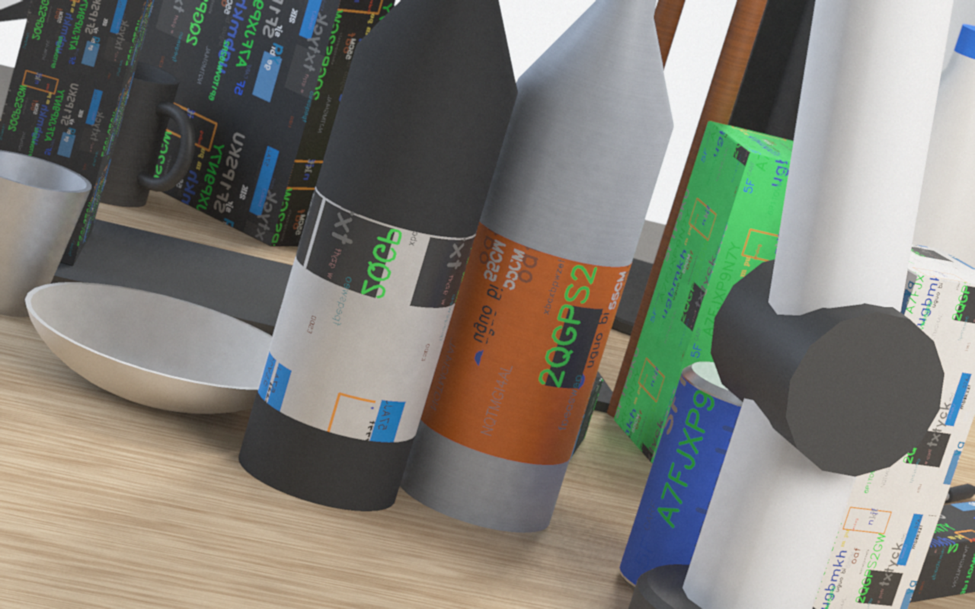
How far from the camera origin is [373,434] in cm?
161.7

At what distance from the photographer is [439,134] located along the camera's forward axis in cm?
157.4

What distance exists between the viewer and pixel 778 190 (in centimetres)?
185.0

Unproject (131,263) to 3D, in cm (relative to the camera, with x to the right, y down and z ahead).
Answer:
(-22.5, -2.6, 195.3)

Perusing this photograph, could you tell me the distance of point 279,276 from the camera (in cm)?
203.1

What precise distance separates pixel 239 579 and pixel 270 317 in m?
0.47

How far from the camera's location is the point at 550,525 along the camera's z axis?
1704 mm

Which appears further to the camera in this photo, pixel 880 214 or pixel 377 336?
pixel 377 336

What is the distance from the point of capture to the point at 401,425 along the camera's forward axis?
5.339 ft

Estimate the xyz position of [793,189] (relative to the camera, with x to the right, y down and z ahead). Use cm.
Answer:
(14.7, -5.5, 148.1)

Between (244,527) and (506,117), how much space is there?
0.25 metres

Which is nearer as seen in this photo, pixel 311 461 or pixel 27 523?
pixel 27 523

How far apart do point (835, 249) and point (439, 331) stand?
250 mm

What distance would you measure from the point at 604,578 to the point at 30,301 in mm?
355

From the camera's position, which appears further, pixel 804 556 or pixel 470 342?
pixel 470 342

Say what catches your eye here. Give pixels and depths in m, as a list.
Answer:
- bowl (151, 345): 1.784 m

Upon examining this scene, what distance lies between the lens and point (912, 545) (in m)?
1.71

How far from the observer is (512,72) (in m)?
1.60
